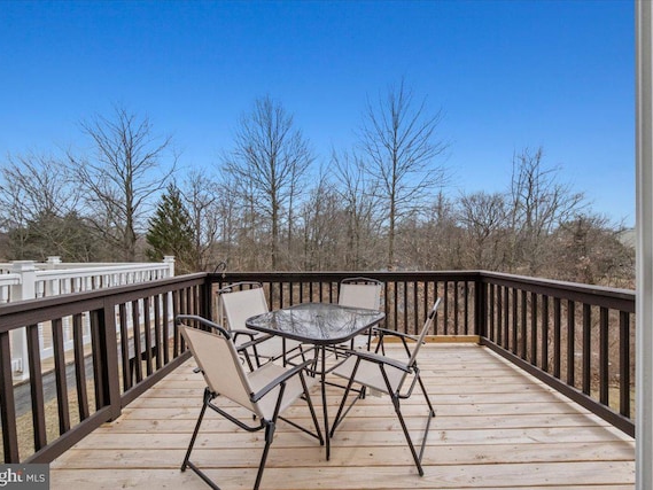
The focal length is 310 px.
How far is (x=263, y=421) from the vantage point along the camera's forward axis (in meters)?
1.58

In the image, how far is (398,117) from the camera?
7011 mm

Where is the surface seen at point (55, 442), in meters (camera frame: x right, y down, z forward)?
(-1.59, 1.16, 1.90)

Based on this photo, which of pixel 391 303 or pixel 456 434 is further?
pixel 391 303

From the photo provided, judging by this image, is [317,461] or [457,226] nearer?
[317,461]

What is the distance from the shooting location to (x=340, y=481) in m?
1.66

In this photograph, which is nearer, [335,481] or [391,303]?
[335,481]

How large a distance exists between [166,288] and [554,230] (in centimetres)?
789

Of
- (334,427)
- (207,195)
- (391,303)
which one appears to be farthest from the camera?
(207,195)

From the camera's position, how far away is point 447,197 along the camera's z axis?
7.14m

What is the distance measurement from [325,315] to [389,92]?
6009 millimetres

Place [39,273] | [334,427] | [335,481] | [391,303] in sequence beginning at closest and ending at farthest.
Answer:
[335,481], [334,427], [39,273], [391,303]

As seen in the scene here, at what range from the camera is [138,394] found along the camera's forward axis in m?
2.68

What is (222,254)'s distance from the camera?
8.00 meters

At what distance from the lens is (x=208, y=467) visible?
180cm

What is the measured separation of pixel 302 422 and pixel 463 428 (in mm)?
1127

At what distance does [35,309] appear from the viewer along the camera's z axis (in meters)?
1.82

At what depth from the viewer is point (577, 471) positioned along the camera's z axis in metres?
1.70

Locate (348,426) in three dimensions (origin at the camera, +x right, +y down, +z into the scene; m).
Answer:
(0.16, 1.27, 2.19)

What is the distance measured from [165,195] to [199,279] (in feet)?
18.4

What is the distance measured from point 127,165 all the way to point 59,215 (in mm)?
2039

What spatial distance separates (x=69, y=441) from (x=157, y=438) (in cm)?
49

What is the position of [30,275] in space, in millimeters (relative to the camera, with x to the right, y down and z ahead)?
(-3223, 335, 3531)
